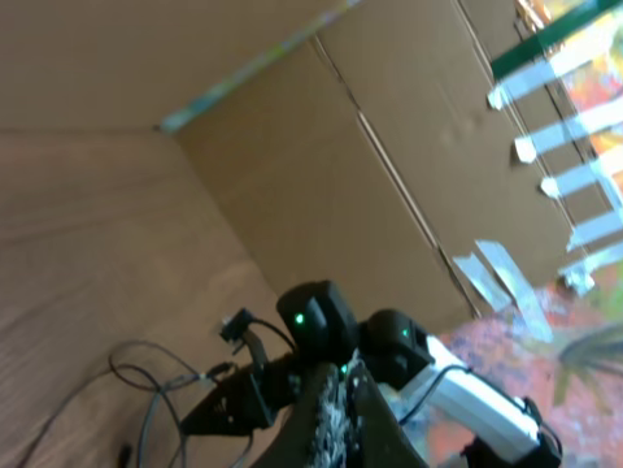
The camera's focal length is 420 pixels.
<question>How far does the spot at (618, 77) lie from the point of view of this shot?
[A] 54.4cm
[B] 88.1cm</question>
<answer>B</answer>
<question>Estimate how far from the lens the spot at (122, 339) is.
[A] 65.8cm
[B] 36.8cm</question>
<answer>A</answer>
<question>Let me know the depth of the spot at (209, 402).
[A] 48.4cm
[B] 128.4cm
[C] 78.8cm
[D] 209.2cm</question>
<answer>A</answer>
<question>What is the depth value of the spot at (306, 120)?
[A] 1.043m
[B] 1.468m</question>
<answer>A</answer>
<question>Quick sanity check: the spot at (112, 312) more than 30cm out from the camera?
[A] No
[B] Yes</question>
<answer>B</answer>
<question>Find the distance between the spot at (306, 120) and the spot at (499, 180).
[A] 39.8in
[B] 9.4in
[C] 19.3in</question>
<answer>C</answer>
